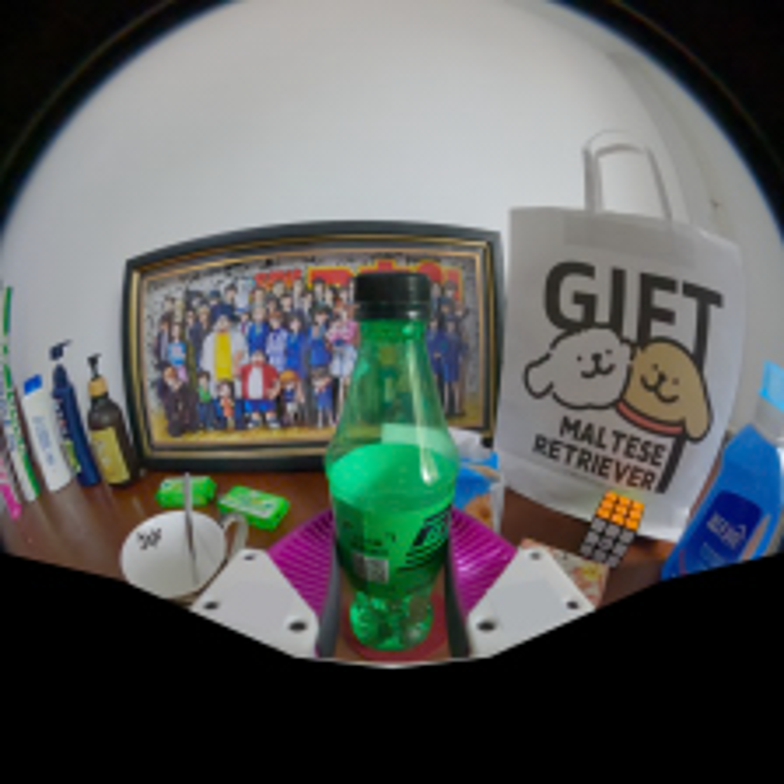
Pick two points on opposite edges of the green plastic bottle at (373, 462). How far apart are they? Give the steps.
Physical size ≈ 4.6 cm
Edge pixels: (327, 462), (456, 462)
Size in the image = 456 - 327 = 129 px
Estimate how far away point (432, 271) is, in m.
0.435
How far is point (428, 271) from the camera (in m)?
0.434
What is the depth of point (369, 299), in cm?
9.5
